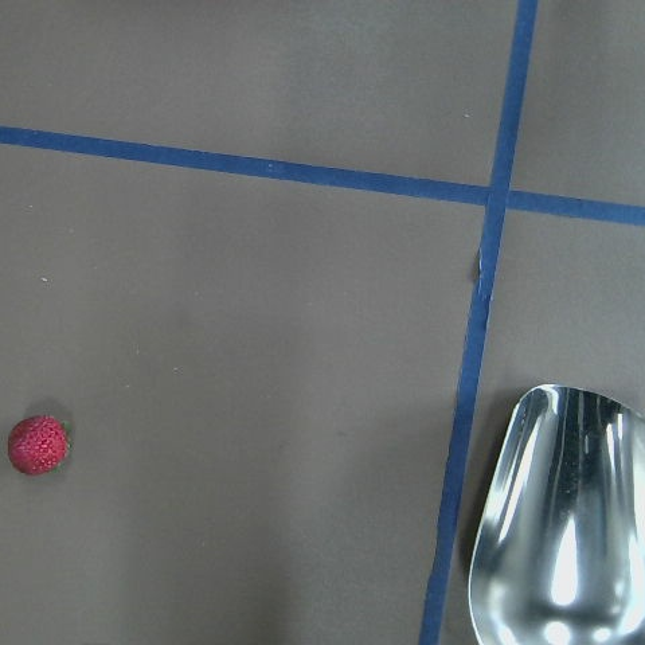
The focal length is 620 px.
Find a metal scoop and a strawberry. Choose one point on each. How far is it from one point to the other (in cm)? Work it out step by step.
Metal scoop: pixel (569, 518), depth ≈ 31.1 cm
Strawberry: pixel (39, 444), depth ≈ 32.7 cm
Gap in the image plane ≈ 27.3 cm
Depth gap = 32.7 − 31.1 = 1.6 cm
Straight-line distance = √(gap in the image plane² + depth gap²) = √(27.3² + 1.6²) = 27.3 cm
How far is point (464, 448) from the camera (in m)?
0.329
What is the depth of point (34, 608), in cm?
35.0
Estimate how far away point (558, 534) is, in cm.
31.1
